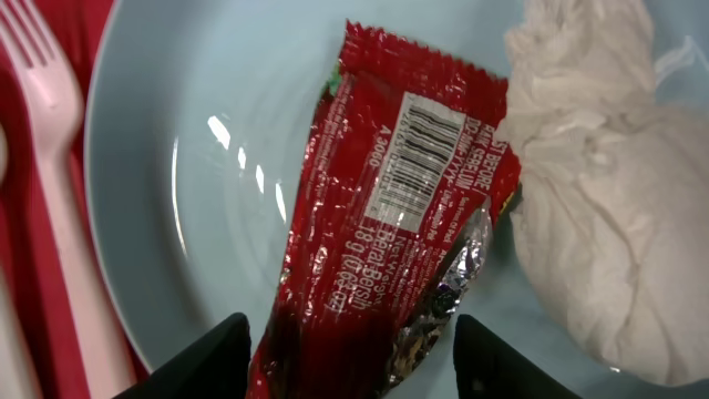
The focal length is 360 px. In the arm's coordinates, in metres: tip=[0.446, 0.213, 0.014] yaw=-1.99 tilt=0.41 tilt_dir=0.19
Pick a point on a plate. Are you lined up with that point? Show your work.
Plate: at (213, 67)
Spot straight below the gripper: (350, 330)
Gap right in the image ≈ -0.047 m
Gap up in the image ≈ 0.074 m
Image right, in the arm's axes = (cos(yaw), sin(yaw)) = (cos(-1.99), sin(-1.99)) = (-0.407, -0.913)
Image up, in the arm's axes = (-sin(yaw), cos(yaw)) = (0.913, -0.407)
Move = gap right · image right + gap up · image up = -0.047 · (-0.407, -0.913) + 0.074 · (0.913, -0.407) = (0.087, 0.013) m
Target = tip + move = (0.446, 0.213) + (0.087, 0.013) = (0.533, 0.226) m
Distance to move = √(0.087² + 0.013²) = 0.088 m
Lined up (within 0.02 m)? 0.088 ≥ 0.02, so no
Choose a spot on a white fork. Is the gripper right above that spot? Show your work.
White fork: at (42, 70)
Spot straight below the gripper: (350, 330)
Gap right in the image ≈ -0.117 m
Gap up in the image ≈ 0.077 m
Image right, in the arm's axes = (cos(yaw), sin(yaw)) = (cos(-1.99), sin(-1.99)) = (-0.407, -0.913)
Image up, in the arm's axes = (-sin(yaw), cos(yaw)) = (0.913, -0.407)
Move = gap right · image right + gap up · image up = -0.117 · (-0.407, -0.913) + 0.077 · (0.913, -0.407) = (0.118, 0.075) m
Target = tip + move = (0.446, 0.213) + (0.118, 0.075) = (0.564, 0.288) m
Distance to move = √(0.118² + 0.075²) = 0.140 m
Lined up (within 0.02 m)? 0.140 ≥ 0.02, so no
